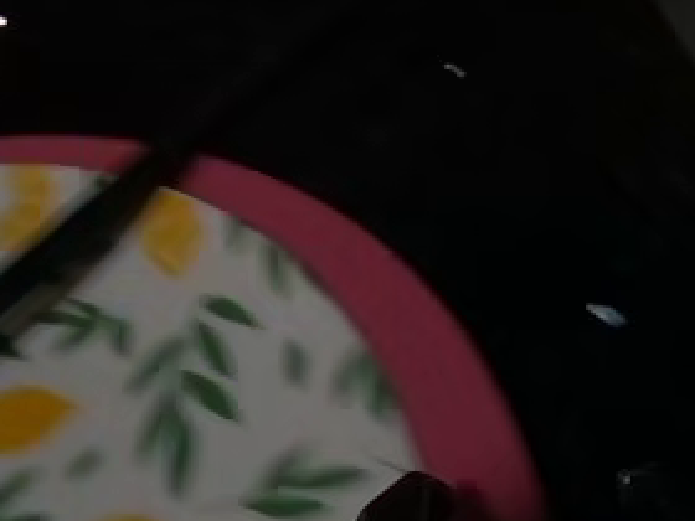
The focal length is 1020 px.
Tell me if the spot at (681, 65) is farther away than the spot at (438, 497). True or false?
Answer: true
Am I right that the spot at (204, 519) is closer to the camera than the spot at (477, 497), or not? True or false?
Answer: false
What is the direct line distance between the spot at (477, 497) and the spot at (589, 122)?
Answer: approximately 10.9 cm
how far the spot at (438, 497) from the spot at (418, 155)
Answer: approximately 11.3 cm
